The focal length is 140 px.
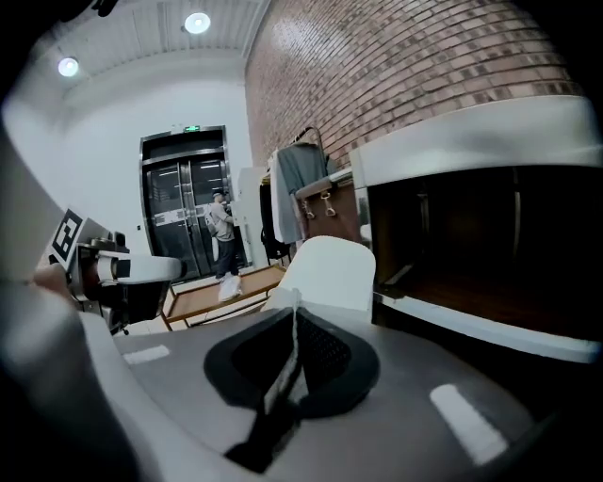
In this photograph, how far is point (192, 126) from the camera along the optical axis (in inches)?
83.45

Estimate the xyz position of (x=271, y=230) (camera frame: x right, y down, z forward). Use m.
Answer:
(-0.263, -0.089, 1.411)

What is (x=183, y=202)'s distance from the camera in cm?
244.9

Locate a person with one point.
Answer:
(222, 226)

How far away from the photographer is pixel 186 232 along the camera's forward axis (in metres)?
2.53

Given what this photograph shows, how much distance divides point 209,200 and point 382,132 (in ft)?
10.42

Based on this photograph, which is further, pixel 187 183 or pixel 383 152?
pixel 187 183

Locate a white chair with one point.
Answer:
(329, 274)

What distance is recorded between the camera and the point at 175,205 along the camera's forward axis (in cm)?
237.7

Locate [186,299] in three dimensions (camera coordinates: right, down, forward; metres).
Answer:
(-0.586, 0.319, 0.599)

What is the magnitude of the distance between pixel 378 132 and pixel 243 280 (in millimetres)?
1127

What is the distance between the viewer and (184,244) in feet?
8.28

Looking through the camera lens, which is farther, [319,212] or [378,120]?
[378,120]

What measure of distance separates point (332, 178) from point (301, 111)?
4.244 feet

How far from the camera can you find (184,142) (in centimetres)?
222.3

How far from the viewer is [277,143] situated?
1.64m

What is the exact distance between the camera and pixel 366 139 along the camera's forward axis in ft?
2.20

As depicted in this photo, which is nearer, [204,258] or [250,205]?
[250,205]

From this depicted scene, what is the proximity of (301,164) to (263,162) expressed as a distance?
1853 millimetres
